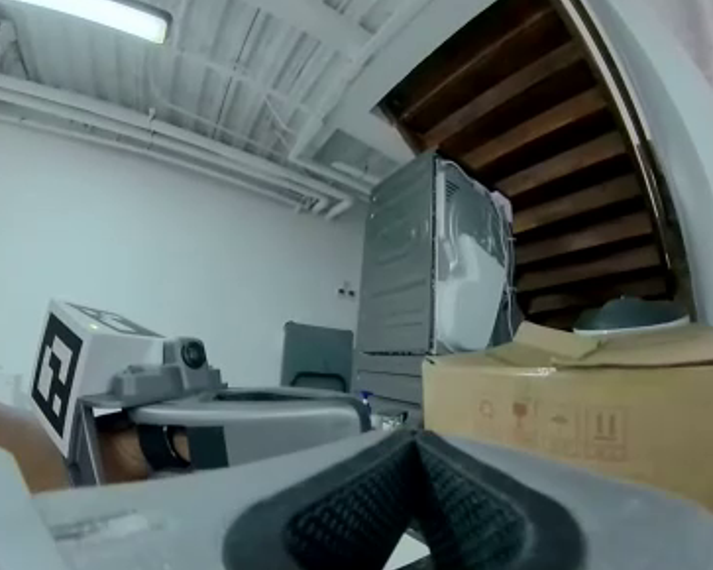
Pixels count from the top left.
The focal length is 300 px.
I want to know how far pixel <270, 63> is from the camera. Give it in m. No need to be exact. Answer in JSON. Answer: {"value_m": 1.7}
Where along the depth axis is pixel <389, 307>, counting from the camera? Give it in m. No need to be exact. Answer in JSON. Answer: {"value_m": 1.2}
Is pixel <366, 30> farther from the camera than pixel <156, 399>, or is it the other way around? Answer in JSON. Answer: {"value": "pixel <366, 30>"}
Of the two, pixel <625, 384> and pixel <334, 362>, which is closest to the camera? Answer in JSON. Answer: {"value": "pixel <625, 384>"}
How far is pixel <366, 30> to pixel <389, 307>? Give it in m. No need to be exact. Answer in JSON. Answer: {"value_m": 1.6}
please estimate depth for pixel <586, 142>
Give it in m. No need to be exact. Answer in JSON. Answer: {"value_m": 1.3}
